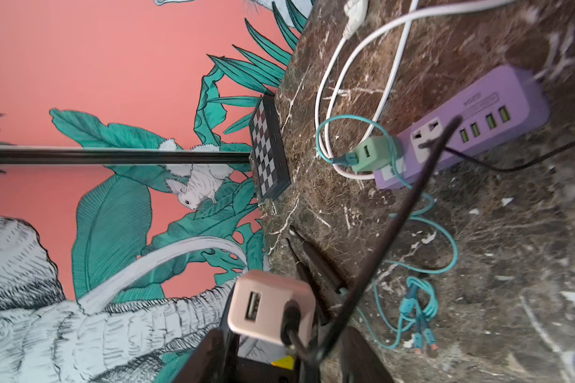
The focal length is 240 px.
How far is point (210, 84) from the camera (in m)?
0.640
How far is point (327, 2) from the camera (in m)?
0.443
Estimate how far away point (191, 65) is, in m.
0.581
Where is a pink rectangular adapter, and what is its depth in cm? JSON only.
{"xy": [264, 293], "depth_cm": 11.8}
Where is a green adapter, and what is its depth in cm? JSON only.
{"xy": [373, 152], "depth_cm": 26.5}
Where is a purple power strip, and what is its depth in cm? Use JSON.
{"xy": [502, 105], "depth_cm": 19.8}
